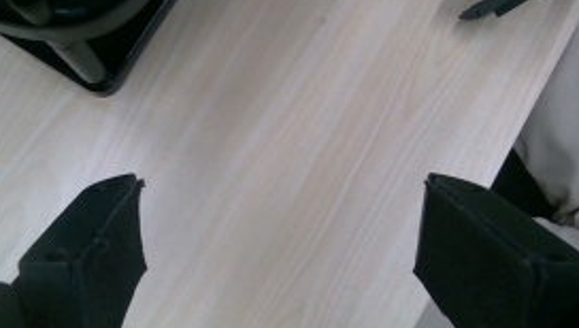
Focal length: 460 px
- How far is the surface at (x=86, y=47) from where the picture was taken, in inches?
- Roughly 8.5 in.
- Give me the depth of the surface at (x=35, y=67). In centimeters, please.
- Its depth is about 26.9 cm.
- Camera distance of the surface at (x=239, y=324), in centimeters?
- 28.2 cm, roughly.
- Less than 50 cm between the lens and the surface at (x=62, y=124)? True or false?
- true
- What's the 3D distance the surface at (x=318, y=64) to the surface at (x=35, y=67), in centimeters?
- roughly 17.8 cm
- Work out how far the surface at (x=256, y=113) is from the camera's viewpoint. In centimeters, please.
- Maybe 29.4 cm.
